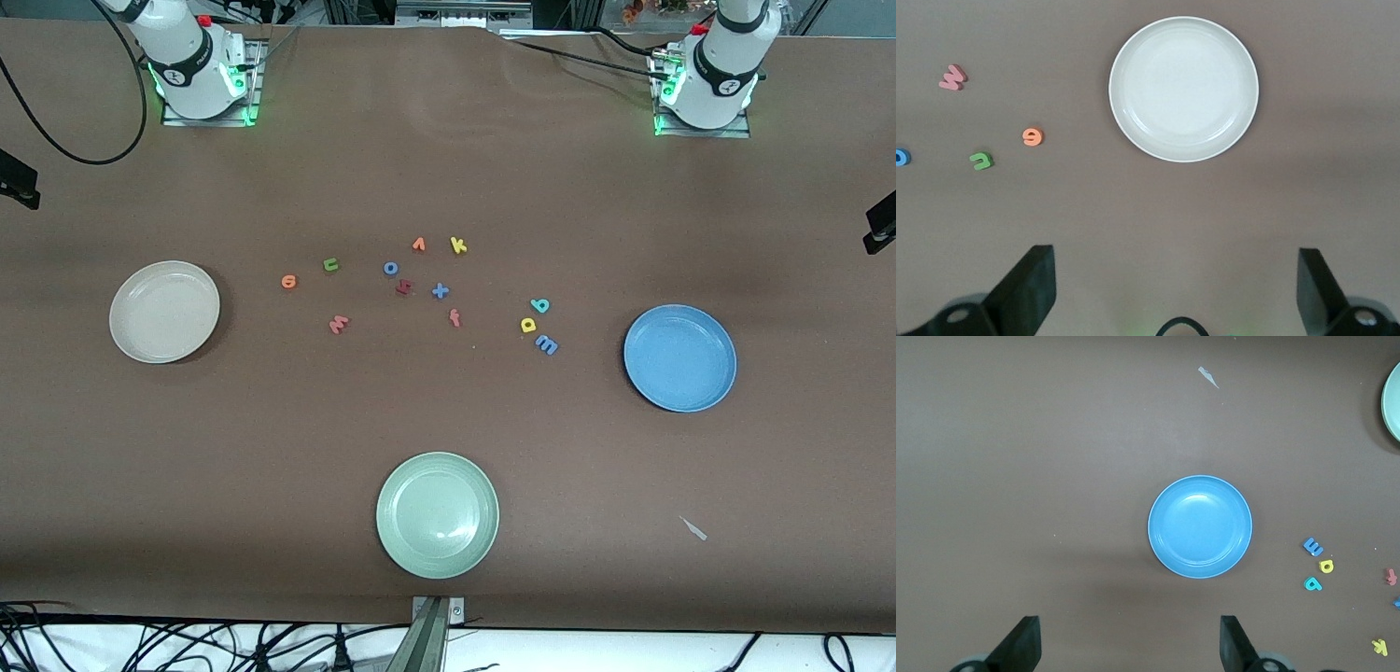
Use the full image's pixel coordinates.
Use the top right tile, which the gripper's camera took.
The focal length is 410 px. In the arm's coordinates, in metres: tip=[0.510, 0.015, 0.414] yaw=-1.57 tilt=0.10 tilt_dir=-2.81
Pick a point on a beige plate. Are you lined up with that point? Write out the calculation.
Beige plate: at (1184, 90)
Where the gripper would land: (1185, 86)
Offset right in the image ≈ -0.001 m
Offset up in the image ≈ -0.005 m
Image right, in the arm's axes = (cos(yaw), sin(yaw)) = (cos(-1.57), sin(-1.57)) = (0.001, -1.000)
Image up, in the arm's axes = (-sin(yaw), cos(yaw)) = (1.000, 0.001)
Move = offset right × image right + offset up × image up = -0.001 × (0.001, -1.000) + (-0.005) × (1.000, 0.001) = (-0.005, 0.001) m
New position = tip + move = (0.510, 0.015) + (-0.005, 0.001) = (0.505, 0.016) m
Length of the move = √((-0.005)² + 0.001²) = 0.005 m
Lined up (within 0.02 m)? 0.005 < 0.02, so yes
